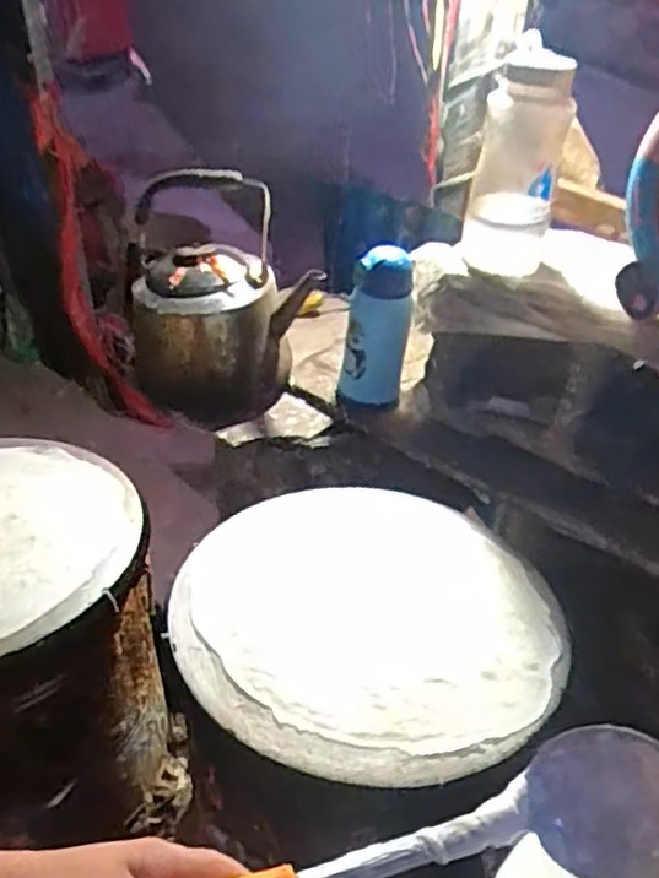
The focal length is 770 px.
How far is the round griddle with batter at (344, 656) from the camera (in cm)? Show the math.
Edge pixels: (167, 636), (568, 636)
Actual span ≈ 39.1 cm
Span in the image = 568 - 167 = 401 px
Depth = focal length · actual span / span in the image = 770 · 39.1 / 401 = 75.1 cm
